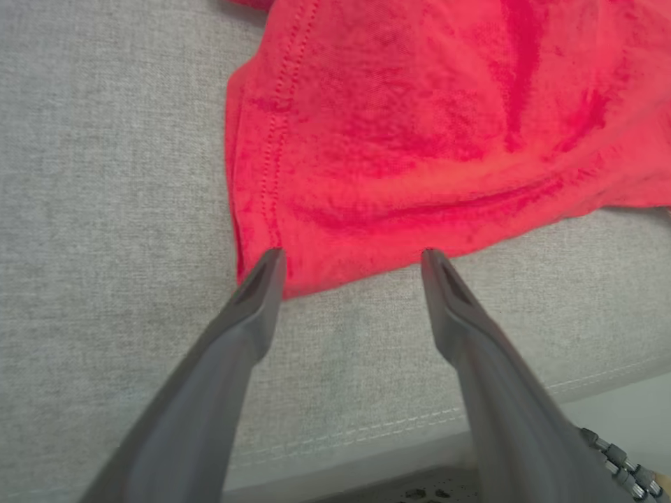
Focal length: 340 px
> Tell me how far into the scene the spot at x=198, y=142 sits, measured from the camera. (Unit: mm) A rough figure will do.
137 mm from the camera.
> Range to the spot at x=384, y=340 in mm? A rough figure will do.
The camera is 156 mm from the spot at x=384, y=340.
> Between the spot at x=97, y=362 and the spot at x=363, y=394, which is nearer the lens?
The spot at x=97, y=362 is in front.
> If I drew a straight line from the spot at x=97, y=362 to the spot at x=368, y=119, how long would it be in mm? A rough figure will do.
About 139 mm, straight-line.
